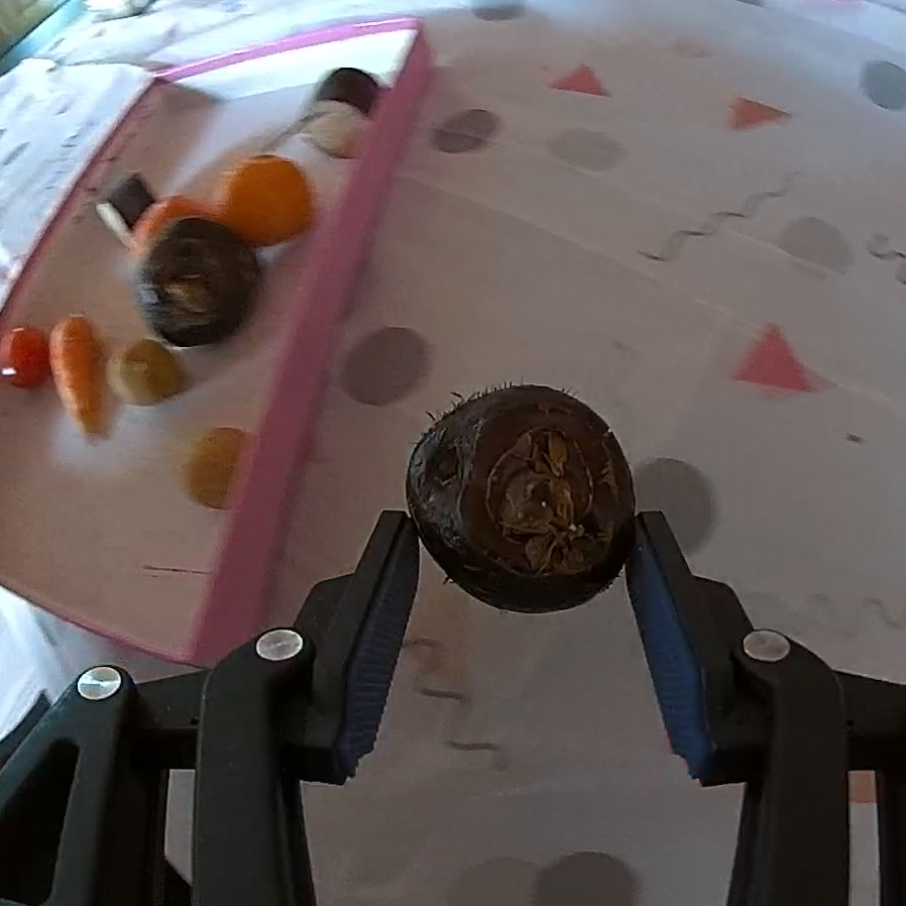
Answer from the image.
If the wrist rolled 180 degrees so the camera is upside down, would the tomato at (26, 355) show up to the left or right of the dark round fruit at (520, 487)?
1) right
2) left
1
From which side should air be blown at the carrot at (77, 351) to move it toward the photo's middle, right or left?
1) right
2) left
2
If someone looked at this image through the back of the sheet, on which side of the tomato at (26, 355) would they see the dark round fruit at (520, 487), left or right?
1) left
2) right
1
With x increasing rightward, is the step dx from the image centre to the carrot positive?
1) no
2) yes
1
